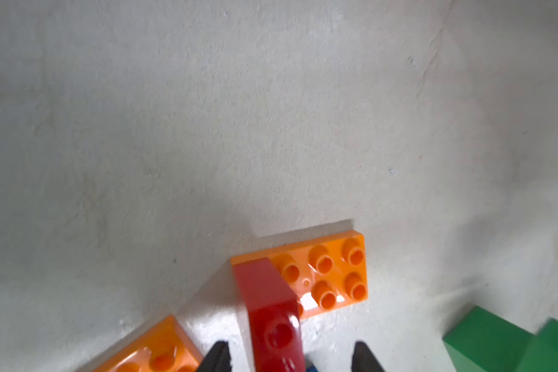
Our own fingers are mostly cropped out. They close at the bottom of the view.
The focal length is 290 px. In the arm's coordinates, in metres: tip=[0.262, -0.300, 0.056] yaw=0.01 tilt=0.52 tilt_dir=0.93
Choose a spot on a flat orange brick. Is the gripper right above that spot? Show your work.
Flat orange brick: at (331, 271)
Going straight down, the gripper lands at: (293, 357)
Error right in the picture ≈ 0.028 m
Error up in the picture ≈ 0.017 m
Picture right, in the arm's axes = (cos(yaw), sin(yaw)) = (cos(0.01), sin(0.01)) = (1.000, 0.010)
Picture up, in the arm's axes = (-sin(yaw), cos(yaw)) = (-0.010, 1.000)
Move = error right × picture right + error up × picture up = 0.028 × (1.000, 0.010) + 0.017 × (-0.010, 1.000) = (0.028, 0.017) m
Target = tip + move = (0.262, -0.300) + (0.028, 0.017) = (0.290, -0.283) m
Length of the move = √(0.028² + 0.017²) = 0.033 m
Lined up (within 0.02 m)? 0.033 ≥ 0.02, so no
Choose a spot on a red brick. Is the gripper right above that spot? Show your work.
Red brick: at (274, 327)
Going straight down, the gripper lands at: (293, 357)
Error right in the picture ≈ -0.010 m
Error up in the picture ≈ 0.016 m
Picture right, in the arm's axes = (cos(yaw), sin(yaw)) = (cos(0.01), sin(0.01)) = (1.000, 0.010)
Picture up, in the arm's axes = (-sin(yaw), cos(yaw)) = (-0.010, 1.000)
Move = error right × picture right + error up × picture up = -0.010 × (1.000, 0.010) + 0.016 × (-0.010, 1.000) = (-0.010, 0.016) m
Target = tip + move = (0.262, -0.300) + (-0.010, 0.016) = (0.252, -0.284) m
Length of the move = √((-0.010)² + 0.016²) = 0.019 m
Lined up (within 0.02 m)? 0.019 < 0.02, so yes
